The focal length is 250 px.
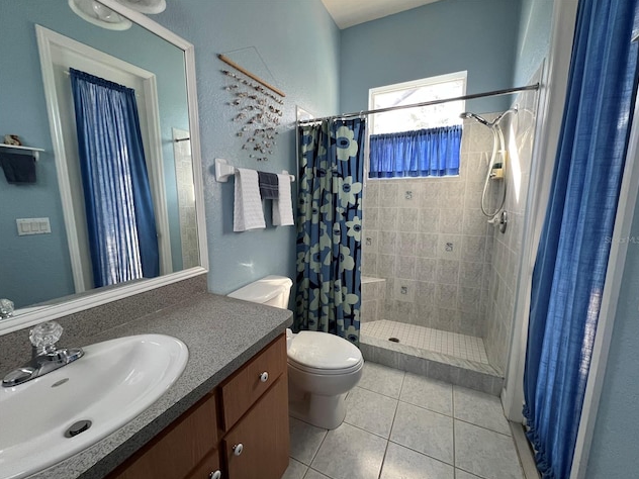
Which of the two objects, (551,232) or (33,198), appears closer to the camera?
(33,198)

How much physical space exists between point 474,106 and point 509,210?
104 cm

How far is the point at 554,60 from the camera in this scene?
1.14 m

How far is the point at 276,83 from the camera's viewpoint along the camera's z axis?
1.66m

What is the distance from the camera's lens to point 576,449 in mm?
799

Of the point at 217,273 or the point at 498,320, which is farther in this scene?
the point at 498,320

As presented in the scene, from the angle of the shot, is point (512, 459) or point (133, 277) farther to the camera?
point (512, 459)

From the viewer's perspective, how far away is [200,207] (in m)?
1.23

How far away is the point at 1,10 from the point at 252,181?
94cm

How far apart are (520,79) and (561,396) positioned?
2016 mm

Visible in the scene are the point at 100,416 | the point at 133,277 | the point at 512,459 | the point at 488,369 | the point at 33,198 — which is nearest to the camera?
the point at 100,416

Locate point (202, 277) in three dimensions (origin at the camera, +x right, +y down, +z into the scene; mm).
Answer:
(-570, 184, 1228)

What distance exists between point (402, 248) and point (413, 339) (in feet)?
2.80

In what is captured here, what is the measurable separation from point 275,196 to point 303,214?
39 centimetres

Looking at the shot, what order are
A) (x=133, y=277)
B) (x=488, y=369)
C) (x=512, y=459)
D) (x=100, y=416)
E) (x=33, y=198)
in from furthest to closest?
(x=488, y=369)
(x=512, y=459)
(x=133, y=277)
(x=33, y=198)
(x=100, y=416)

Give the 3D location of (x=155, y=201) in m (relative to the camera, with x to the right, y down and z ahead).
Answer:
(-0.69, -0.16, 1.05)

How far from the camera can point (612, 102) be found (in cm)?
75

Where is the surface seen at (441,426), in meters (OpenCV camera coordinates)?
(0.69, 1.07, 1.44)

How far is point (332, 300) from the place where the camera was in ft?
6.52

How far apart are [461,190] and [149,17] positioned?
2353 millimetres

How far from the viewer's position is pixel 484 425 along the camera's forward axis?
1.44 metres

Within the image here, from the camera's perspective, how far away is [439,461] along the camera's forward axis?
1.24 meters

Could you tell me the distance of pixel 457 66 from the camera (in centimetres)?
224
